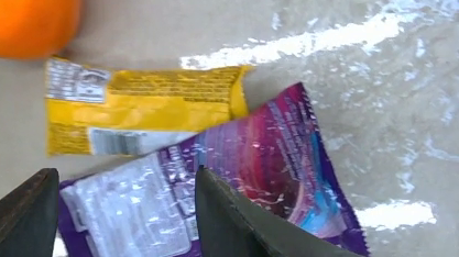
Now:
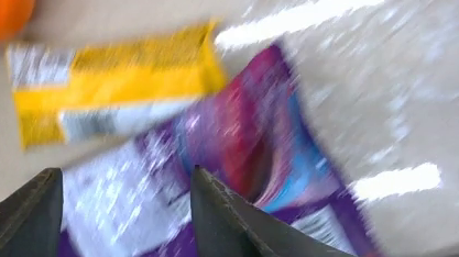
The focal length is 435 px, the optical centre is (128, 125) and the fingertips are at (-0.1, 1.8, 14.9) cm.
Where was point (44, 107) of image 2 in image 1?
[75, 119]
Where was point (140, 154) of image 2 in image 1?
[163, 165]
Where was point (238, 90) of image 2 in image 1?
[262, 117]
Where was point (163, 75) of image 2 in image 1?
[194, 105]
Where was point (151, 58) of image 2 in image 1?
[184, 90]
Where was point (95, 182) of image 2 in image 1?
[118, 188]
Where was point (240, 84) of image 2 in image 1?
[265, 112]
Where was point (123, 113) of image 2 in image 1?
[151, 135]
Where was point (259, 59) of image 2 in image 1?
[285, 95]
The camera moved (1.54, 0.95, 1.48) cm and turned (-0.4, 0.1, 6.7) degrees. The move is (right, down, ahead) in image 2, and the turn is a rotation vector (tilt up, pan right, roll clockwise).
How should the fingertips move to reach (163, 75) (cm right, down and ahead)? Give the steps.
Match in image 1: (194, 105)
Lens distortion: small
With the camera's turn undone = (194, 105) rotated by (0.4, -0.1, -6.7) degrees = (190, 94)
Parallax in x = 190 − 163 = 27 px
Pixels from centre = 190 − 128 = 62 px
Depth = (focal length × move right − pixels from centre × move ahead) / parallax = (435 × 1.54 − 62 × 1.48) / 27 = (669.9 − 91.76) / 27 = 578.14 / 27 = 21.4 cm
Right of the camera = (x − centre x) × depth / focal length = (163 − 128) × 21.4 / 435 = 1.7 cm
Down from the camera = (y − centre y) × depth / focal length = (75 − 125) × 21.4 / 435 = -2.5 cm
Offset = (right, down, depth) − fingertips = (1.7, -2.5, 21.4) − (-0.1, 1.8, 14.9) = (1.8, -4.3, 6.5) cm
Would the fingertips close on that exact spot? no
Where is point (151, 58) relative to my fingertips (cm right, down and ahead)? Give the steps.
Match in image 1: (184, 90)
Lens distortion: small
With the camera's turn undone = (184, 90) rotated by (0.4, -0.1, -6.7) degrees = (179, 81)
Parallax in x = 179 − 151 = 28 px
Pixels from centre = 179 − 128 = 51 px
Depth = (focal length × move right − pixels from centre × move ahead) / parallax = (435 × 1.54 − 51 × 1.48) / 28 = (669.9 − 75.48) / 28 = 594.42 / 28 = 21.2 cm
Right of the camera = (x − centre x) × depth / focal length = (151 − 128) × 21.2 / 435 = 1.1 cm
Down from the camera = (y − centre y) × depth / focal length = (58 − 125) × 21.2 / 435 = -3.3 cm
Offset = (right, down, depth) − fingertips = (1.1, -3.3, 21.2) − (-0.1, 1.8, 14.9) = (1.2, -5.1, 6.3) cm
Would the fingertips close on that exact spot? no
